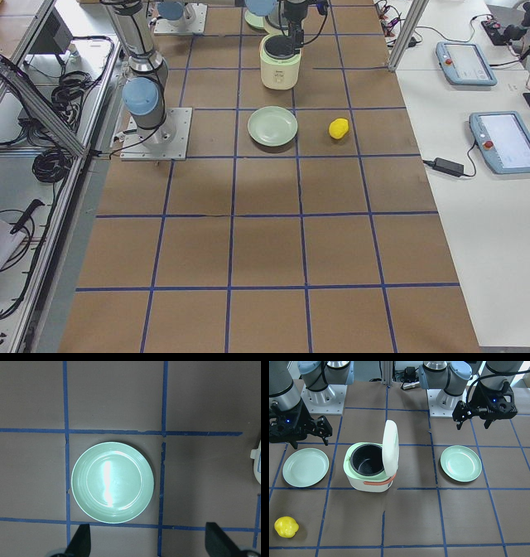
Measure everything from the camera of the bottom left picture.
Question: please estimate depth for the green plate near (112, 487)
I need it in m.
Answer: 0.483 m

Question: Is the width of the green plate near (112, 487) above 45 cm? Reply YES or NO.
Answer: NO

